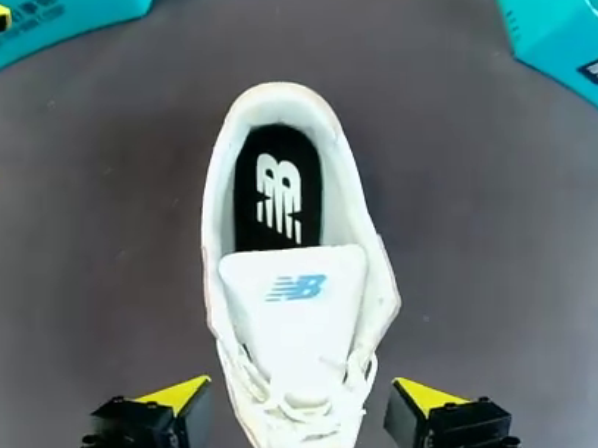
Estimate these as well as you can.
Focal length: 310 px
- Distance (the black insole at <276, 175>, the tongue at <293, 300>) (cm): 9
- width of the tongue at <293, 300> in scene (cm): 6
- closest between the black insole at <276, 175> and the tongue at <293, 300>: tongue
